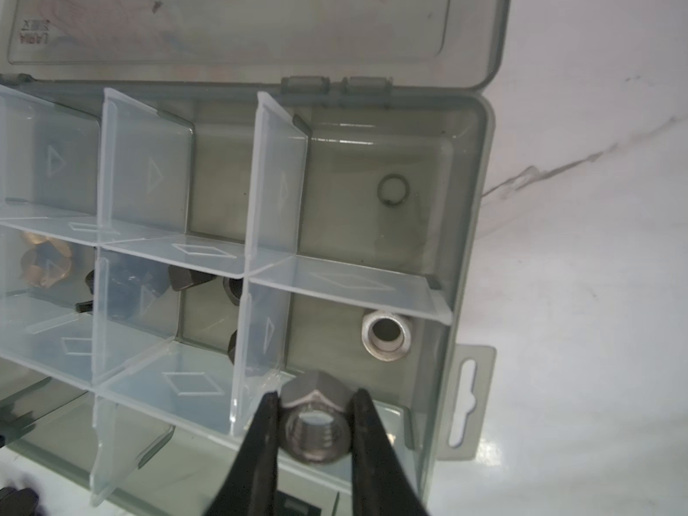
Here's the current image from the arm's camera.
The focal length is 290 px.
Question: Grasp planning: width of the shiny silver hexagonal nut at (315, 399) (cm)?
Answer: 2.1 cm wide.

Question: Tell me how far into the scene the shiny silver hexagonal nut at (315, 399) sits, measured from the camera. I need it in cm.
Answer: Somewhere near 8.8 cm.

